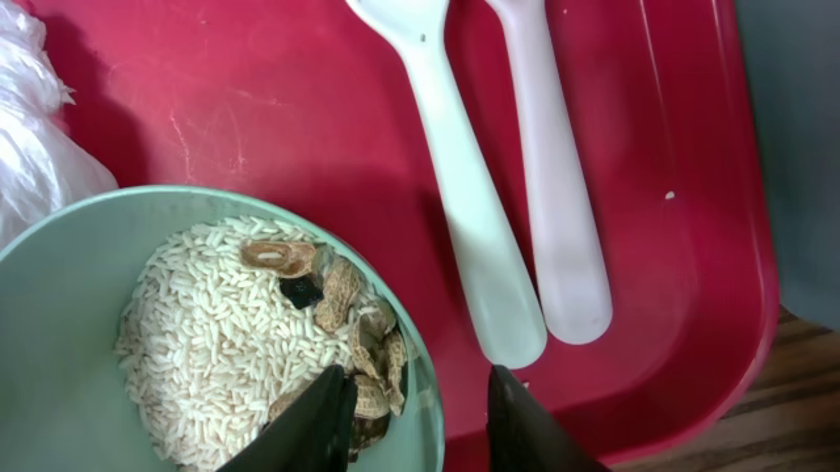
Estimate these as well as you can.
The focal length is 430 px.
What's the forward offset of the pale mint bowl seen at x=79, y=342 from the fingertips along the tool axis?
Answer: Roughly 2.9 centimeters.
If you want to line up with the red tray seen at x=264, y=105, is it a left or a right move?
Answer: left
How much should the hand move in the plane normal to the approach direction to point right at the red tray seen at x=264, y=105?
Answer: You'd move 4.8 centimeters left and 5.1 centimeters up.
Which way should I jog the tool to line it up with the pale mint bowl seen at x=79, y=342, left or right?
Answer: Left, no doubt.
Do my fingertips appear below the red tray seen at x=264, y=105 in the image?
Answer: Yes.
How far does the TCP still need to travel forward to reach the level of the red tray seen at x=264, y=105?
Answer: About 6.7 centimeters.
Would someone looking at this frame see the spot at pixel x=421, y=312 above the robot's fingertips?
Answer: Yes.
